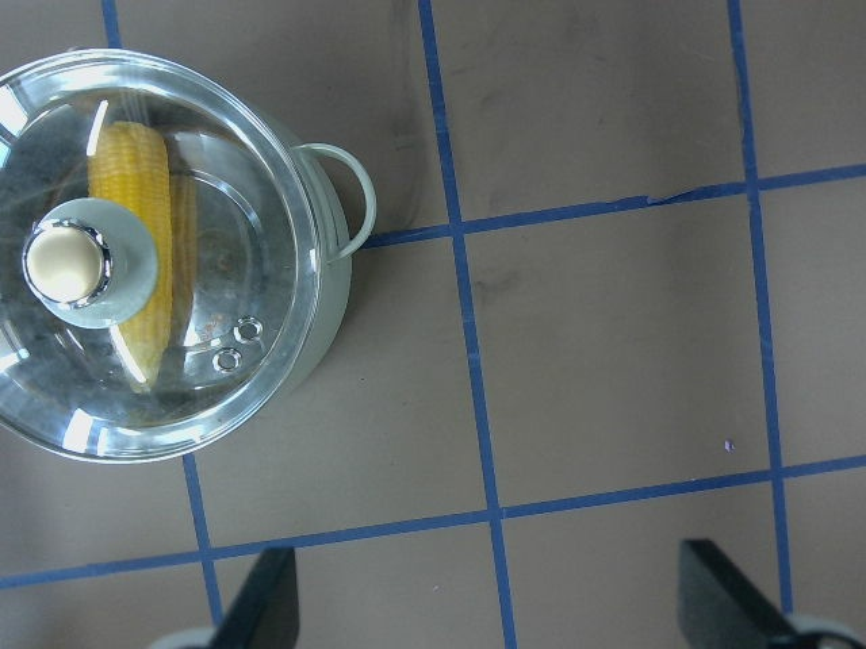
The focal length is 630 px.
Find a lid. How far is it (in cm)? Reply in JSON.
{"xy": [230, 244], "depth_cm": 41.9}
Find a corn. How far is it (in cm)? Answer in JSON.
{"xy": [134, 189], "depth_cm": 39.9}
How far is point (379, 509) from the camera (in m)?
0.520
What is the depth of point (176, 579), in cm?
52.6
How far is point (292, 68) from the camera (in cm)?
48.2
